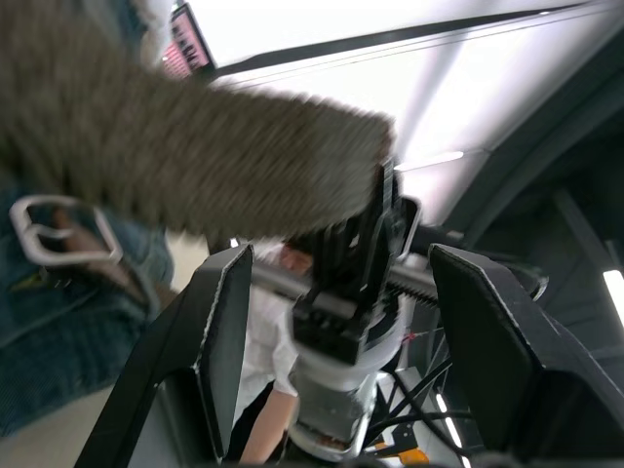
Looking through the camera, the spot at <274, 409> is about 0.974m away.
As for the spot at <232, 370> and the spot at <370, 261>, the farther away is the spot at <370, 261>.
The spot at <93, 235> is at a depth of 0.226m.
